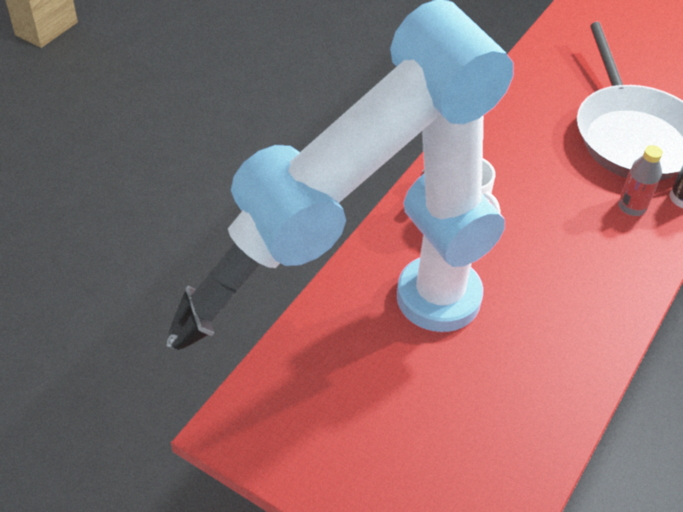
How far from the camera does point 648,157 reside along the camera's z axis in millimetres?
1565

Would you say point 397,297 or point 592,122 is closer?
point 397,297

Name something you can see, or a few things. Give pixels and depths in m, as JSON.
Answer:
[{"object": "pan", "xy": [629, 120], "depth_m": 1.809}]

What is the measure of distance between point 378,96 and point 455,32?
11.4 centimetres

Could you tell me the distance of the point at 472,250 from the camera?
1.351 m

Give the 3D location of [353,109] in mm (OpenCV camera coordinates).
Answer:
(14, -175, 1127)

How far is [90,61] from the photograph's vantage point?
117.54 inches

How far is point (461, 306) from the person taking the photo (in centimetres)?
146.5

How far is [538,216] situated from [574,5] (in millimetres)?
651

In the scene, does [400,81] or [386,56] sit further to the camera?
[386,56]

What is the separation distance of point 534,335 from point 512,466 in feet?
0.769

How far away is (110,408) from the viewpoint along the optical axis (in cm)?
217.4

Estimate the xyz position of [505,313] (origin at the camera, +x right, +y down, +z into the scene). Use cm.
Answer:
(26.1, 9.2, 150.3)

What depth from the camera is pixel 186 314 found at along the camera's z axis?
1.228m

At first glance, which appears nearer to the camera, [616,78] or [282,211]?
[282,211]

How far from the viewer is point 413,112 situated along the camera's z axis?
1.104m

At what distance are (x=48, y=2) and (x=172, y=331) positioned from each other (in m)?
2.055

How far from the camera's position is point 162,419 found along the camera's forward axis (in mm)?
2160
